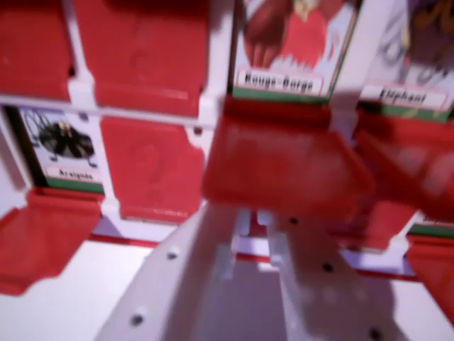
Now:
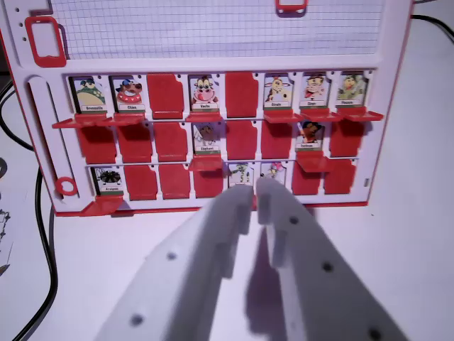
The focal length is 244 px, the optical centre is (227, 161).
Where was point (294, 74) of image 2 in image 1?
out of view
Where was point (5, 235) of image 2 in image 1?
out of view
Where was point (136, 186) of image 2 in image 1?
[137, 184]
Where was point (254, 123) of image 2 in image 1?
out of view
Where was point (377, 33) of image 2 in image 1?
out of view
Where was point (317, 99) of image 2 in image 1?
out of view
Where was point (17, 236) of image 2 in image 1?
out of view
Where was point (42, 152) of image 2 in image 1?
out of view
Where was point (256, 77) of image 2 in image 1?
out of view
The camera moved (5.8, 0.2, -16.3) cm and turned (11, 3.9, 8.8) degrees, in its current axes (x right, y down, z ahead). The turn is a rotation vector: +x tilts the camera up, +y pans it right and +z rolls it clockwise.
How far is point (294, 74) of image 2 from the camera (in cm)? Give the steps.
Same point in image 1: out of view, so can't triangulate
Depth by eye ~ 20.4 cm
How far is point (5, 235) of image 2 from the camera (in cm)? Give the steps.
Same point in image 1: out of view, so can't triangulate
Depth by eye ~ 24.1 cm
